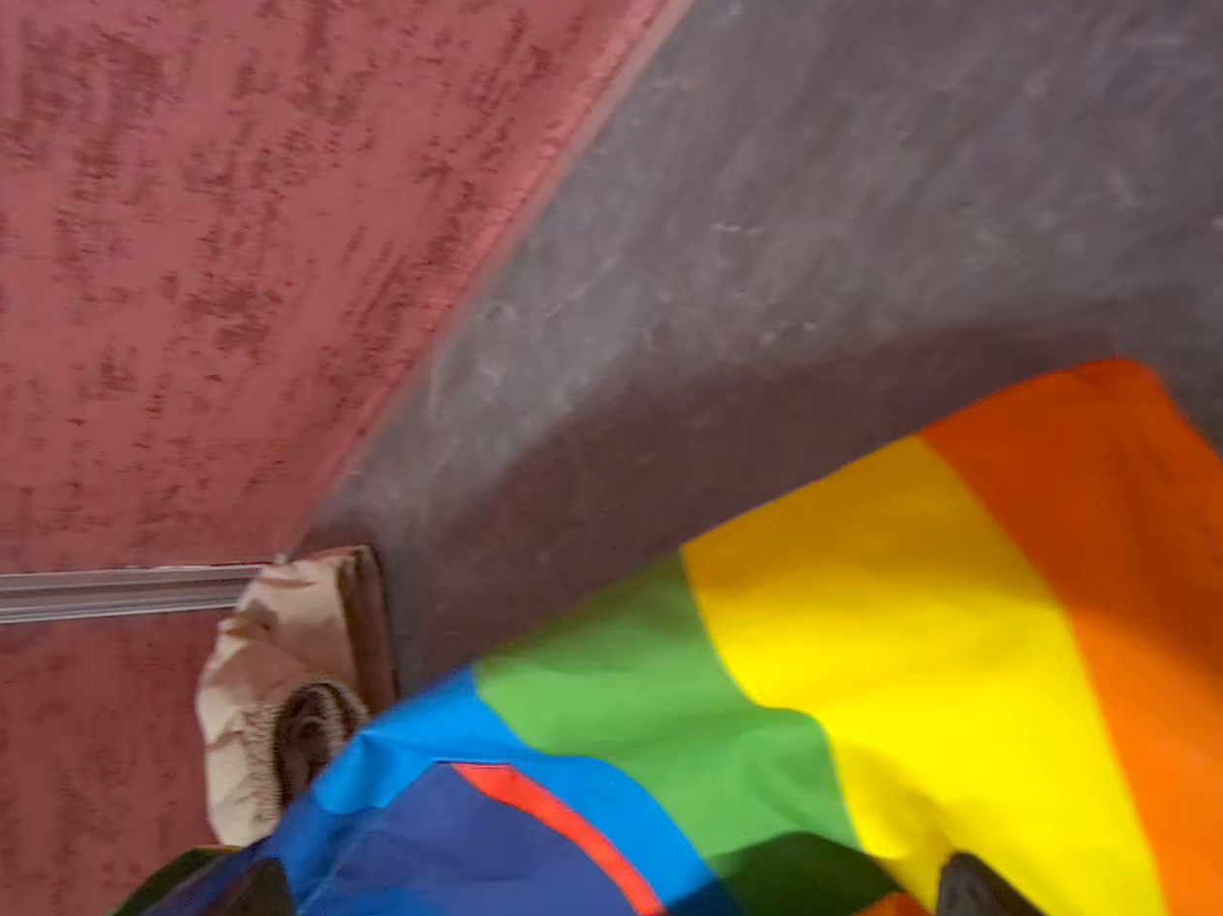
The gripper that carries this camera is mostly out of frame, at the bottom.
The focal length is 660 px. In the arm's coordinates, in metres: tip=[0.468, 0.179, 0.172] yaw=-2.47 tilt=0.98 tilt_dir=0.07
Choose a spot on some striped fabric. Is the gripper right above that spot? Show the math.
Striped fabric: at (896, 664)
Going straight down, the gripper lands at: (916, 752)
Error right in the image: about -0.001 m
Error up in the image: about 0.020 m
Image right, in the arm's axes = (cos(yaw), sin(yaw)) = (cos(-2.47), sin(-2.47)) = (-0.783, -0.622)
Image up, in the arm's axes = (-sin(yaw), cos(yaw)) = (0.622, -0.783)
Move = error right * image right + error up * image up = -0.001 * (-0.783, -0.622) + 0.020 * (0.622, -0.783) = (0.013, -0.015) m
Goal = tip + move = (0.468, 0.179) + (0.013, -0.015) = (0.481, 0.164) m
Distance to move = sqrt(0.013^2 + (-0.015)^2) = 0.01985 m
Lined up (within 0.02 m)? 0.01985 < 0.02, so yes
